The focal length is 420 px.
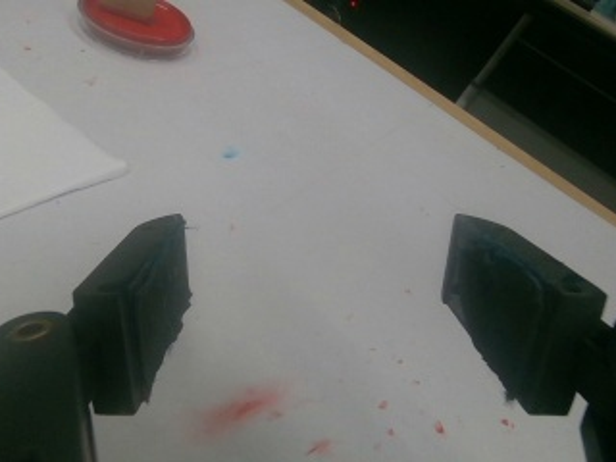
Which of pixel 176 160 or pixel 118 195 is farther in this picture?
pixel 176 160

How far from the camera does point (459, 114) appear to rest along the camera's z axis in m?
0.50

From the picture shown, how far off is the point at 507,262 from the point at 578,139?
5.540 feet

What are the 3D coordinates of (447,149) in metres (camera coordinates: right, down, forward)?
(0.122, -0.072, 0.375)

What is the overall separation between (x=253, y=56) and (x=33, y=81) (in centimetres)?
17.6

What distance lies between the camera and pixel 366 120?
1.157 ft

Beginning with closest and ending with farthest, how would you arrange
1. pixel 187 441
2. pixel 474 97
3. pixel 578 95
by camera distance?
pixel 187 441 → pixel 578 95 → pixel 474 97

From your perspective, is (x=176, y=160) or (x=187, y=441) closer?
(x=187, y=441)

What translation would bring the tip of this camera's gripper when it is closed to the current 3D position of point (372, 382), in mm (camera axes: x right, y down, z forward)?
(25, 59, 71)

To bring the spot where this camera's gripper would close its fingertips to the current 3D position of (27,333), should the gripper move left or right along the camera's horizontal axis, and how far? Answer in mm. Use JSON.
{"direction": "left", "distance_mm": 45}

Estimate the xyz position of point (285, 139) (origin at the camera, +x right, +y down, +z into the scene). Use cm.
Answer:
(-1.6, -6.2, 28.6)

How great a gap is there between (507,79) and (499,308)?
168.4 cm

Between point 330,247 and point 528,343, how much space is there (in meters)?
0.16

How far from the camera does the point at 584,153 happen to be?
4.876ft

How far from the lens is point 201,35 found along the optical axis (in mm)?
339

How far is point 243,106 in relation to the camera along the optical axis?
0.957ft

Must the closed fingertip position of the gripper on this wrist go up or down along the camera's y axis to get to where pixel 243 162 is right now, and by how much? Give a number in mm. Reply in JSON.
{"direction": "up", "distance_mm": 48}

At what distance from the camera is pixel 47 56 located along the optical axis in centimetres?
24.4

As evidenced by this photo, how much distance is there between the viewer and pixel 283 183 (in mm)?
251

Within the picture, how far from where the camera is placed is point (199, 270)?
186 millimetres

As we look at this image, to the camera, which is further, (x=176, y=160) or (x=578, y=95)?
(x=578, y=95)

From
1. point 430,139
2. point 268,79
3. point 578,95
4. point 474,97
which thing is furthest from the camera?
point 474,97

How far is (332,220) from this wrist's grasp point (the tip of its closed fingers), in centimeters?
13.4

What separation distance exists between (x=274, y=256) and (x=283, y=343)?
0.05 metres

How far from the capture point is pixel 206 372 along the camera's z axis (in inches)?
6.14

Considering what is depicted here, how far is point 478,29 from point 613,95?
483 millimetres

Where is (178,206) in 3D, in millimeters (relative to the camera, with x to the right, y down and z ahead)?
(-65, -12, 206)
